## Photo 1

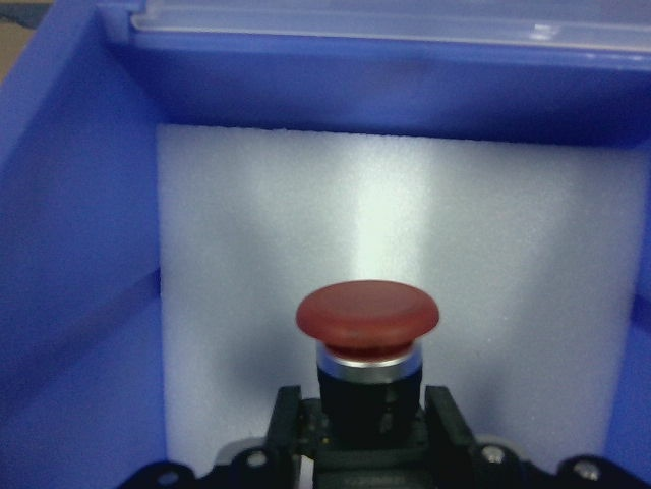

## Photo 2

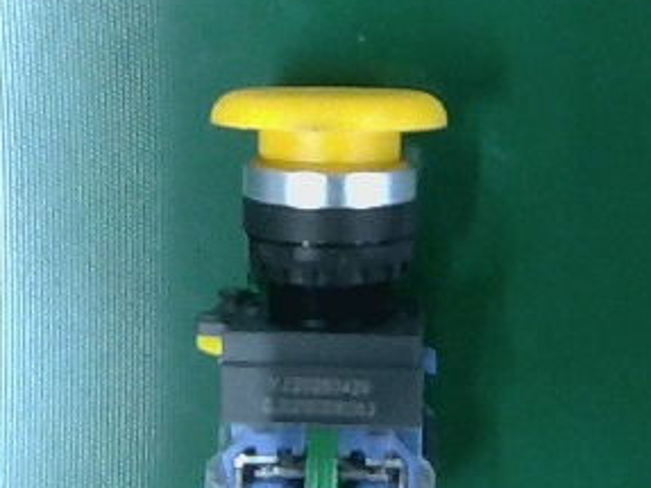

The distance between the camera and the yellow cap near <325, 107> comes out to 0.178 m.
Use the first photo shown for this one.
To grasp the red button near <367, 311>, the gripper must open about 0.043 m.
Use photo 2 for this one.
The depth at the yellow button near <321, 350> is 0.176 m.
